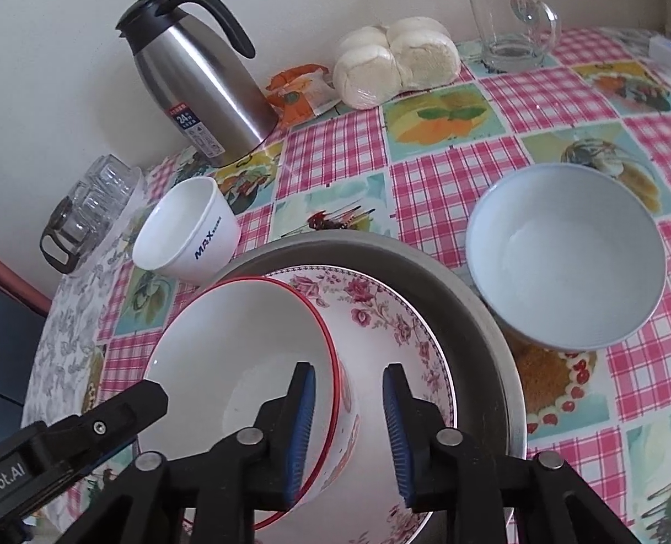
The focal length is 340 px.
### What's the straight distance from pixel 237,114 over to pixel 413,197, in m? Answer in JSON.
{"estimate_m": 0.275}

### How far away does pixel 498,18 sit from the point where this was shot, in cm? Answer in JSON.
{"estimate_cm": 27.0}

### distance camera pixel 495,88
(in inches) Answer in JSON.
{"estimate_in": 11.9}

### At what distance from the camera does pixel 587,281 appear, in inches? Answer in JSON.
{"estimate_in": 6.0}

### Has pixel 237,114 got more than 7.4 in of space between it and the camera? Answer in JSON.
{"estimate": true}

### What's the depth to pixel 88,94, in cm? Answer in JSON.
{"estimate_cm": 47.5}

